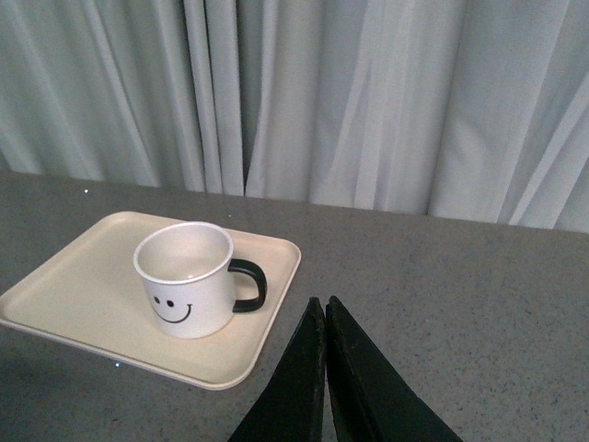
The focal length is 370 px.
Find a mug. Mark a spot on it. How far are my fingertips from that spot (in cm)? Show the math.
Where the fingertips would meet: at (323, 307), depth ≈ 10.0 cm
Mug: at (185, 261), depth ≈ 39.3 cm
Ahead = object depth - fingertip depth = 39.3 - 10.0 = 29.3 cm
Right of the fingertips ≈ -12.5 cm
Down from the fingertips ≈ 1.7 cm
Distance = sqrt(ahead^2 + right^2 + down^2) = sqrt(29.3^2 + (-12.5)^2 + 1.7^2) = 31.9 cm
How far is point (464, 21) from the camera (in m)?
0.421
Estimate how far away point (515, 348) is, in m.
0.362
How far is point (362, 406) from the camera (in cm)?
6.5
